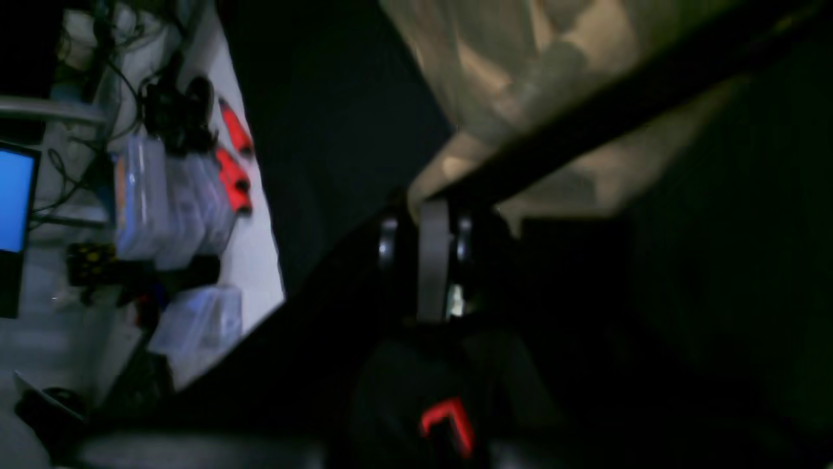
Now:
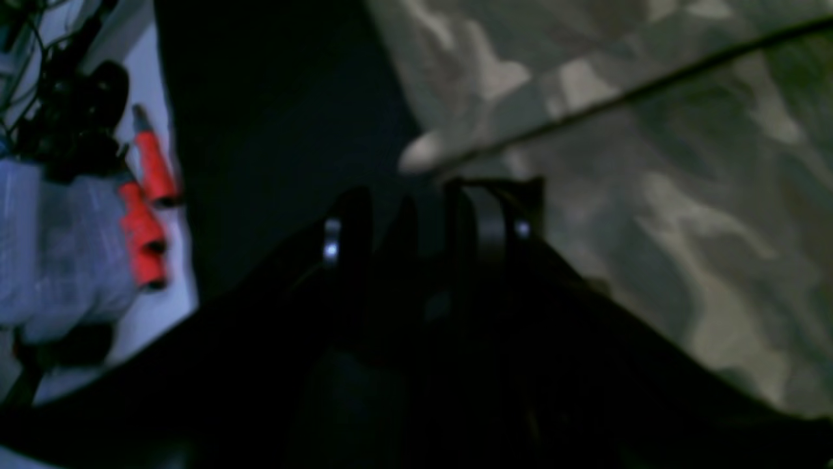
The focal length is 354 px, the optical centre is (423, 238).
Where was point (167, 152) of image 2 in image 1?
[243, 120]
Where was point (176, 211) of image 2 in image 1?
[252, 160]
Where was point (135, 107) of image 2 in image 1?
[219, 99]
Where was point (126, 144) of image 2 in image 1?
[216, 130]
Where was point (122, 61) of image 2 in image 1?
[206, 75]
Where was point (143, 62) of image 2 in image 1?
[220, 71]
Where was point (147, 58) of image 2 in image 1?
[223, 67]
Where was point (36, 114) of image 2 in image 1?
[153, 125]
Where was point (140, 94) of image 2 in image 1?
[220, 91]
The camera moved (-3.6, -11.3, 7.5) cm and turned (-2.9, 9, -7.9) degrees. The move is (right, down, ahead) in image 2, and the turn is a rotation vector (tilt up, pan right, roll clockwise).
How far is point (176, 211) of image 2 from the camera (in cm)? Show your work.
Same point in image 1: (252, 160)
Lens distortion: small
With the camera's turn undone = (252, 160) rotated by (2.9, -9, 7.9) degrees = (190, 103)
Disparity in y = 103 − 211 = -108 px
Pixels from centre = 103 − 238 = -135 px
Depth = (focal length × move down − pixels from centre × move ahead) / disparity = (354 × (-11.3) − (-135) × 7.5) / (-108) = (-4000.2 − (-1012.5)) / (-108) = -2987.7 / (-108) = 27.7 cm
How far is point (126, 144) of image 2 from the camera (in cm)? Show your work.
Same point in image 1: (216, 130)
Lens distortion: small
With the camera's turn undone = (216, 130) rotated by (2.9, -9, 7.9) degrees = (149, 61)
Disparity in y = 61 − 144 = -83 px
Pixels from centre = 61 − 238 = -177 px
Depth = (focal length × move down − pixels from centre × move ahead) / disparity = (354 × (-11.3) − (-177) × 7.5) / (-83) = (-4000.2 − (-1327.5)) / (-83) = -2672.7 / (-83) = 32.2 cm
